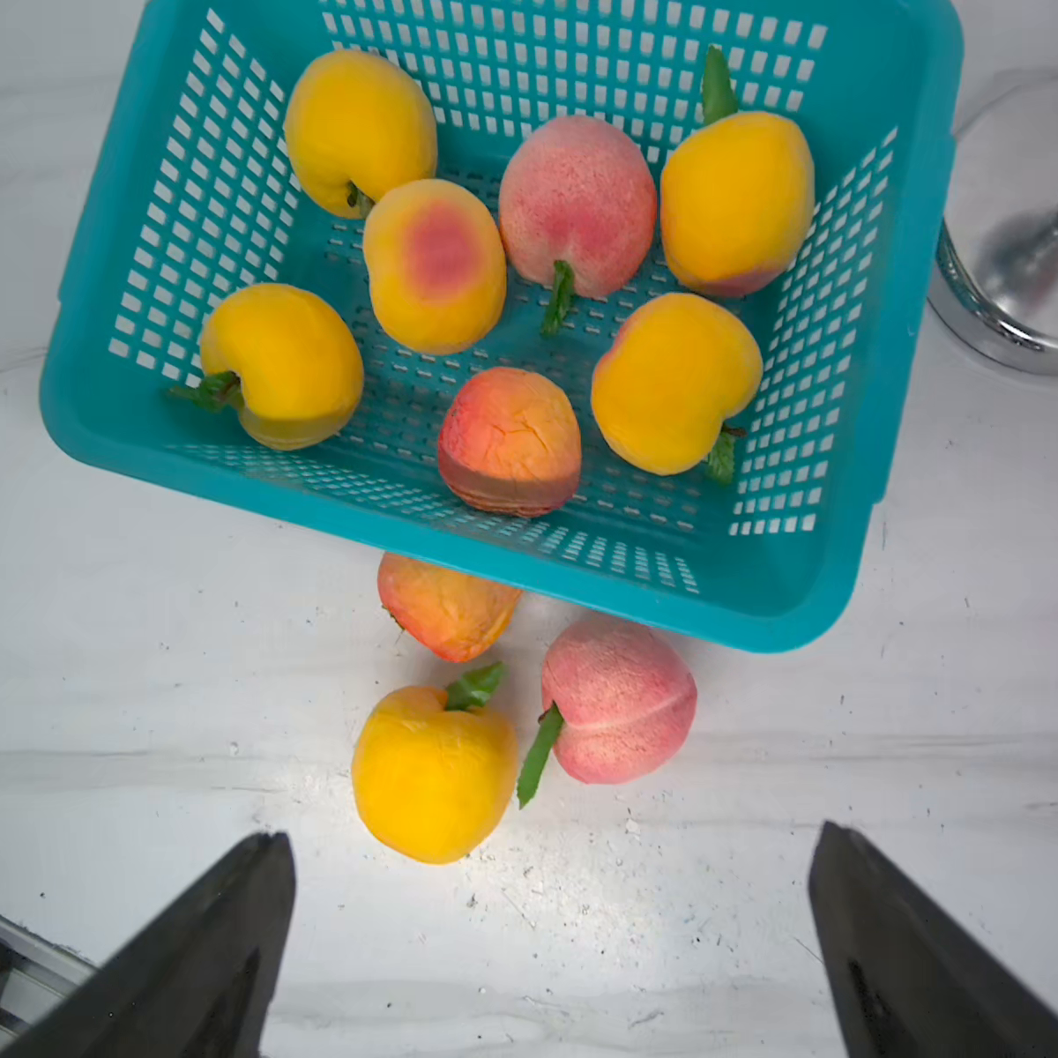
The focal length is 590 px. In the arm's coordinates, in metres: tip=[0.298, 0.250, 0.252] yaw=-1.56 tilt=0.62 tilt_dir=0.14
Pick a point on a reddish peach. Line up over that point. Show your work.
Reddish peach: at (449, 606)
Where the gripper would land: (586, 714)
Offset right in the image ≈ -0.065 m
Offset up in the image ≈ 0.044 m
Image right, in the arm's axes = (cos(yaw), sin(yaw)) = (cos(-1.56), sin(-1.56)) = (0.011, -1.000)
Image up, in the arm's axes = (-sin(yaw), cos(yaw)) = (1.000, 0.011)
Move = offset right × image right + offset up × image up = -0.065 × (0.011, -1.000) + 0.044 × (1.000, 0.011) = (0.043, 0.065) m
New position = tip + move = (0.298, 0.250) + (0.043, 0.065) = (0.341, 0.315) m
Distance to move = √(0.043² + 0.065²) = 0.078 m
Lined up already (within 0.02 m)? 0.078 ≥ 0.02, so no
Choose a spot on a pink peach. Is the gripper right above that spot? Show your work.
Pink peach: at (616, 703)
Where the gripper would land: (586, 714)
Offset right in the image ≈ 0.013 m
Offset up in the image ≈ 0.004 m
Image right, in the arm's axes = (cos(yaw), sin(yaw)) = (cos(-1.56), sin(-1.56)) = (0.011, -1.000)
Image up, in the arm's axes = (-sin(yaw), cos(yaw)) = (1.000, 0.011)
Move = offset right × image right + offset up × image up = 0.013 × (0.011, -1.000) + 0.004 × (1.000, 0.011) = (0.004, -0.013) m
New position = tip + move = (0.298, 0.250) + (0.004, -0.013) = (0.302, 0.237) m
Distance to move = √(0.004² + (-0.013)²) = 0.014 m
Lined up (within 0.02 m)? 0.014 < 0.02, so yes
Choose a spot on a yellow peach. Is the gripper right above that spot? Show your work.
Yellow peach: at (435, 773)
Where the gripper would land: (586, 714)
Offset right in the image ≈ -0.068 m
Offset up in the image ≈ -0.027 m
Image right, in the arm's axes = (cos(yaw), sin(yaw)) = (cos(-1.56), sin(-1.56)) = (0.011, -1.000)
Image up, in the arm's axes = (-sin(yaw), cos(yaw)) = (1.000, 0.011)
Move = offset right × image right + offset up × image up = -0.068 × (0.011, -1.000) + (-0.027) × (1.000, 0.011) = (-0.028, 0.068) m
New position = tip + move = (0.298, 0.250) + (-0.028, 0.068) = (0.270, 0.318) m
Distance to move = √((-0.028)² + 0.068²) = 0.074 m
Lined up (within 0.02 m)? 0.074 ≥ 0.02, so no
